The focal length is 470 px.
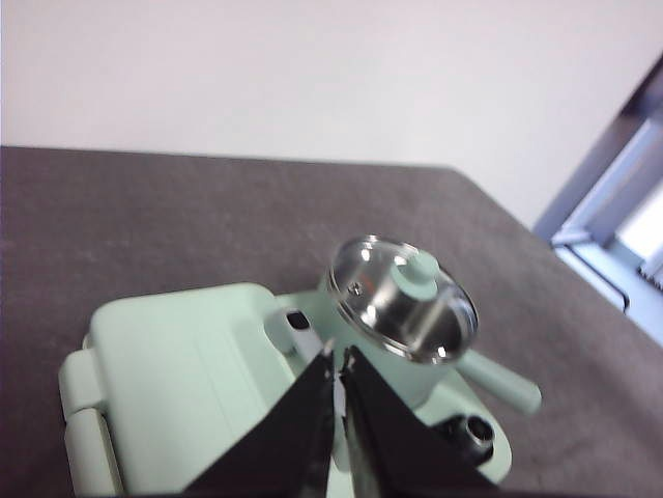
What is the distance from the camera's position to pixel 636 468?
1.977 ft

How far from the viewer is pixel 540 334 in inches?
29.76

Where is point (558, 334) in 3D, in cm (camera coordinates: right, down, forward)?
(36.0, 14.0, 77.6)

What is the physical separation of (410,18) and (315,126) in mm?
250

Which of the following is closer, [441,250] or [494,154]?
[441,250]

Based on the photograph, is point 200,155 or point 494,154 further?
point 494,154

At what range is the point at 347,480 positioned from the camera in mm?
344

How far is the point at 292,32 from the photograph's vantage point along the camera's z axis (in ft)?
2.393

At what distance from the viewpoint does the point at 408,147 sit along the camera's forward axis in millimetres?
1074

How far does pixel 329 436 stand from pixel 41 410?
385 mm

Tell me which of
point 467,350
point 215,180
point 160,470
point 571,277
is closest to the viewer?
point 160,470

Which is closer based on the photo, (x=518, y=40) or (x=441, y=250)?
(x=441, y=250)

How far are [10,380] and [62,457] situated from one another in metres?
0.085

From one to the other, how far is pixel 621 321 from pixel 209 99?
0.830m

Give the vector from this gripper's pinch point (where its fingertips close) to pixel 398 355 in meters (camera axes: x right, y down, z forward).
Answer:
(0.048, 0.059, 0.269)

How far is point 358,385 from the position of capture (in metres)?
0.098

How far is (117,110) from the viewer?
0.670m

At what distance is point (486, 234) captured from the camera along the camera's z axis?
95.9 centimetres

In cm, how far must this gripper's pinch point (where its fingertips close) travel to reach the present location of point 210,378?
27.6

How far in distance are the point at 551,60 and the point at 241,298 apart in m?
1.031

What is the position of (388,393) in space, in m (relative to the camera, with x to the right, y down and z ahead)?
(0.010, 0.029, 0.095)

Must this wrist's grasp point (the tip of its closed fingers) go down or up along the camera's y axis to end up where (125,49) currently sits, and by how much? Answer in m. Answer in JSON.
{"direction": "up", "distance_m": 0.291}

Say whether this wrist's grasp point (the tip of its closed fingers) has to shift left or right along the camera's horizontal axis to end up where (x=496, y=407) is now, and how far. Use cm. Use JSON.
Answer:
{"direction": "right", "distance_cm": 19.7}

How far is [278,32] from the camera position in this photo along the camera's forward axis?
28.22 inches

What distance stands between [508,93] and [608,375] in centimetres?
68.8

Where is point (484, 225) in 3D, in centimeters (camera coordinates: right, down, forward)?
(30.5, -5.0, 99.3)

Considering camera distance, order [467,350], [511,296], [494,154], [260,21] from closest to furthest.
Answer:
[467,350] → [260,21] → [511,296] → [494,154]
